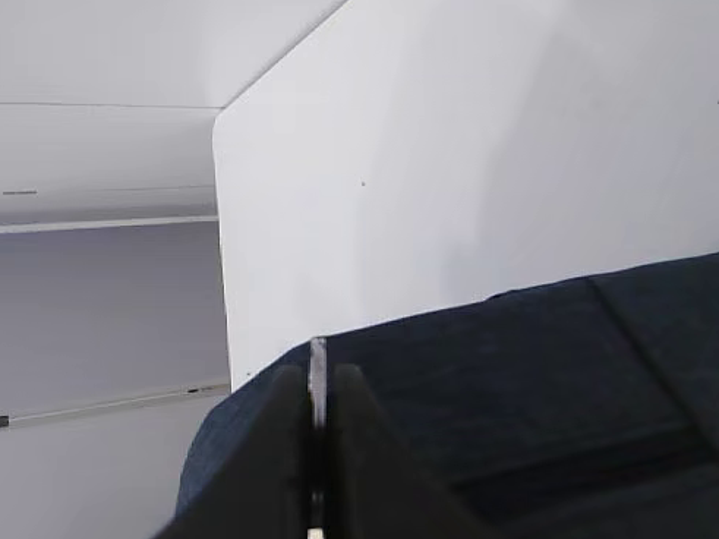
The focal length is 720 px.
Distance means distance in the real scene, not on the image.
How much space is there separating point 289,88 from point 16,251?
2.843ft

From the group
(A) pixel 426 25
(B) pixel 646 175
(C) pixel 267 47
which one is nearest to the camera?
(B) pixel 646 175

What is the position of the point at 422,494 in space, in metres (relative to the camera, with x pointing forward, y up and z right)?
(0.081, -0.025, 0.007)

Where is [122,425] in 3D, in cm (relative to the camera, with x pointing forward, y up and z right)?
(129.2, -28.4, -43.1)

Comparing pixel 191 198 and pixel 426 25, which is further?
pixel 191 198

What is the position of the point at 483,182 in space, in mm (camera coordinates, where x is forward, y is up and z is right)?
(378, 45, 65)

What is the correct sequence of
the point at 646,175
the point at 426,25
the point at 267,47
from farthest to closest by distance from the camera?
the point at 267,47 → the point at 426,25 → the point at 646,175

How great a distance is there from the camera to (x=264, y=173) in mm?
675

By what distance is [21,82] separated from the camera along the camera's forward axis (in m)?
0.61

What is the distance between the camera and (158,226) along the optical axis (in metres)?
1.40

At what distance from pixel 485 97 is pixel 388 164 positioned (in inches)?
4.16

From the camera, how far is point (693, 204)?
270 mm

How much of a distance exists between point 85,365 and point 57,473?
0.622ft

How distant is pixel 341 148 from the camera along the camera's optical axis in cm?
52.3

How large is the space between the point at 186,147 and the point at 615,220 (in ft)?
2.16

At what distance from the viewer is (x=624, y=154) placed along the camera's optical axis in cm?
29.6

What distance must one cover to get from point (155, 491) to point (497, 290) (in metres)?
1.09

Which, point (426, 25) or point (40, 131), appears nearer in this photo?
point (426, 25)

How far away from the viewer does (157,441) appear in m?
1.32

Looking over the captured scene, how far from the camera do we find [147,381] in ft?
4.35

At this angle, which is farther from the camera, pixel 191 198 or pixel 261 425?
pixel 191 198

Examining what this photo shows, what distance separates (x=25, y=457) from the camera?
1.21 metres

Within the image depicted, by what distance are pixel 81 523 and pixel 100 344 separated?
309 millimetres
